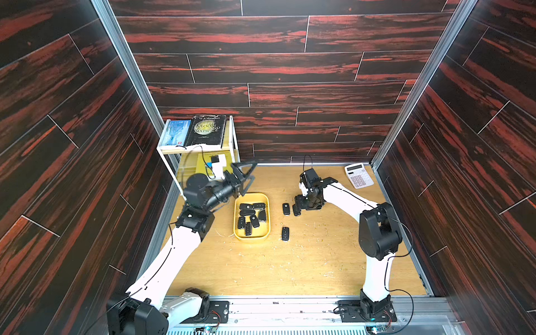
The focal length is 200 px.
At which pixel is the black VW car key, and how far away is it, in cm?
(255, 223), 97.5 cm
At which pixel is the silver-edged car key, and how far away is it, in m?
(248, 227), 0.954 m
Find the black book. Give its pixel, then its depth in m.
(203, 130), 0.879 m
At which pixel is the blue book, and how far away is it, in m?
(176, 133), 0.871 m
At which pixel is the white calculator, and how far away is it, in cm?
(358, 174), 115.5 cm
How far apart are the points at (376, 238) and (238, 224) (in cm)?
61.3
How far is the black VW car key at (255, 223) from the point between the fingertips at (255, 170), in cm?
38.3
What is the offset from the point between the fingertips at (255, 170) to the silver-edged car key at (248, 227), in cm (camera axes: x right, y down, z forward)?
-4.9, 24.5, 28.5
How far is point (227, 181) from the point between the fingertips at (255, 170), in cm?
10.6
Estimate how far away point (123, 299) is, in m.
0.388
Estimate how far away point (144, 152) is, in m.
0.925
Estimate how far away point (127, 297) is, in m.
0.392
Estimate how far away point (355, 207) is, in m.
0.574
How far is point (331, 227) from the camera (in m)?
0.977
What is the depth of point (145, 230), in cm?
93.9
